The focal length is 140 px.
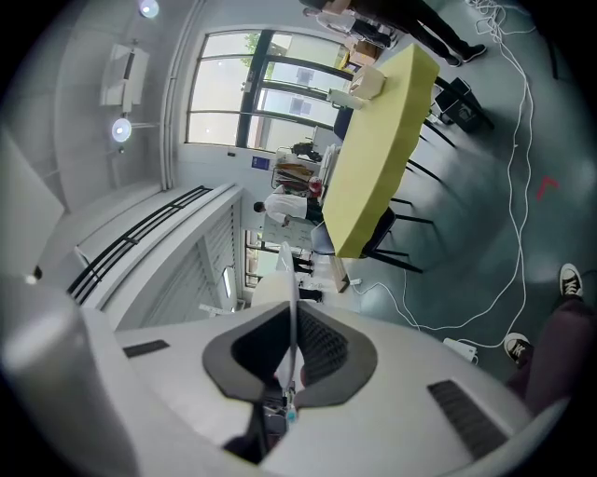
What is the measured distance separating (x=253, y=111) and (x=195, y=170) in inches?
92.09

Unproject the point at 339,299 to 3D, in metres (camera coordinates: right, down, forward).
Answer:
(0.801, 1.233, 2.529)

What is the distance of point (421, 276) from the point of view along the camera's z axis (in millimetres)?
860

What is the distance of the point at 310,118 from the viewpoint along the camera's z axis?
3014 millimetres

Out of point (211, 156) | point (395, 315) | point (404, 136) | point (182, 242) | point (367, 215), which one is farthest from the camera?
point (211, 156)

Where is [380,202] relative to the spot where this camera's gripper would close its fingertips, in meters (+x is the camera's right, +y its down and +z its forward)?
(0.383, -0.204, 0.474)

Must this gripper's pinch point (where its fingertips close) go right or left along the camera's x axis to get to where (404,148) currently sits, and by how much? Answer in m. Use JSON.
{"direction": "right", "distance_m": 0.437}

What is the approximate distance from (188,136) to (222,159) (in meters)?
1.495

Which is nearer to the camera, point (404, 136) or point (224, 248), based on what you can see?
point (404, 136)

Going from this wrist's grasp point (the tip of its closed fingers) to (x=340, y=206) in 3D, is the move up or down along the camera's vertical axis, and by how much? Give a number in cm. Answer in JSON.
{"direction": "up", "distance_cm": 24.7}

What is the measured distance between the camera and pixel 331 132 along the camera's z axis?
2.789 m

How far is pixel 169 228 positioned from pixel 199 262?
47.98 inches

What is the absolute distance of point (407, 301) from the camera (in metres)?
0.923

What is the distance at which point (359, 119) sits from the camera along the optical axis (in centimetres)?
73.4

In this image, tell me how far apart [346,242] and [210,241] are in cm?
322.5

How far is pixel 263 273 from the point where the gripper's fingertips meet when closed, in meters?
6.303

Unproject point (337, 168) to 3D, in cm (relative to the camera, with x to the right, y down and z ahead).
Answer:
(32.3, -55.2, 106.2)

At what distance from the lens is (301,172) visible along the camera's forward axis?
10.026ft

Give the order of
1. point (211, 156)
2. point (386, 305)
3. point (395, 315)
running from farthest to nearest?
1. point (211, 156)
2. point (386, 305)
3. point (395, 315)

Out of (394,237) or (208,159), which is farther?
(208,159)

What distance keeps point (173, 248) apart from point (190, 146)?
135.23 inches

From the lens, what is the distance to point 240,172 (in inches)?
137.84

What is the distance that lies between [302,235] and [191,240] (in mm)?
2790

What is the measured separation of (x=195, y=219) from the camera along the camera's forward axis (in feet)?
6.716

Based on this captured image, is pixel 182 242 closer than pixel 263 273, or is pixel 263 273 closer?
pixel 182 242

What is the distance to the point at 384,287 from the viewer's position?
4.002 ft

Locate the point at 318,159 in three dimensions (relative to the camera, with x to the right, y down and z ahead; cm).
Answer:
(48.9, -177.3, 303.5)
